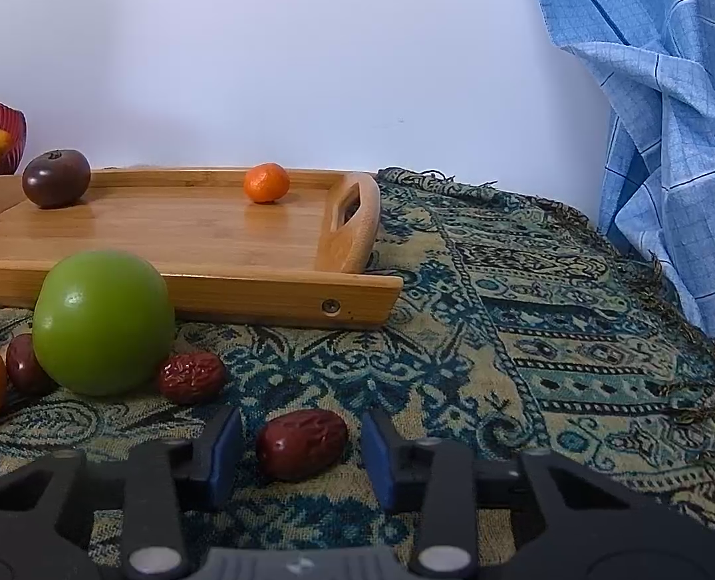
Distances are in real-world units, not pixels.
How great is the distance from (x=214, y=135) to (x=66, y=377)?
0.544m

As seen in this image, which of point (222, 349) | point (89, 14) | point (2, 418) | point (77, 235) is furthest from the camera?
point (89, 14)

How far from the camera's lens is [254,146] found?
0.644 metres

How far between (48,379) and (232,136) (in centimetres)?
53.0

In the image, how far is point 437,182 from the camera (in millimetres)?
523

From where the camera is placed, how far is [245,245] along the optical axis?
303mm

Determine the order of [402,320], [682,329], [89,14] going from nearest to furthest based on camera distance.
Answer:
1. [402,320]
2. [682,329]
3. [89,14]

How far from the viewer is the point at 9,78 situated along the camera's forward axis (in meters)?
0.583

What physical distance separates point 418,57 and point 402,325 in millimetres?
479

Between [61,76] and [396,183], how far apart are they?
0.516 m

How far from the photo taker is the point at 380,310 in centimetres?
22.4

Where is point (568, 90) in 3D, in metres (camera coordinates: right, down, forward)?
(0.297, -0.273, 0.603)

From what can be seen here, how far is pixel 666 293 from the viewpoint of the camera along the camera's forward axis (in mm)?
352

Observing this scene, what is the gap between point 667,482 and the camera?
15.7cm

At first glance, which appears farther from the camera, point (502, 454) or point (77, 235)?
point (77, 235)

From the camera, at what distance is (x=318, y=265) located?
0.888 feet

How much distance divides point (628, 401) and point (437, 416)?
0.098 m

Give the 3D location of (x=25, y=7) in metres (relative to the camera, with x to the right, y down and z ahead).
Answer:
(-0.489, -0.441, 0.537)

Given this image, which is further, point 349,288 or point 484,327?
point 484,327

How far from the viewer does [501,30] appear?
57.5cm

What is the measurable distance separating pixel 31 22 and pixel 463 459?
0.812 meters

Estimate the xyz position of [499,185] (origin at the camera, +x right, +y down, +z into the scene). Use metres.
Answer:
(0.200, -0.146, 0.662)

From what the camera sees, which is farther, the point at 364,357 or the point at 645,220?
the point at 645,220
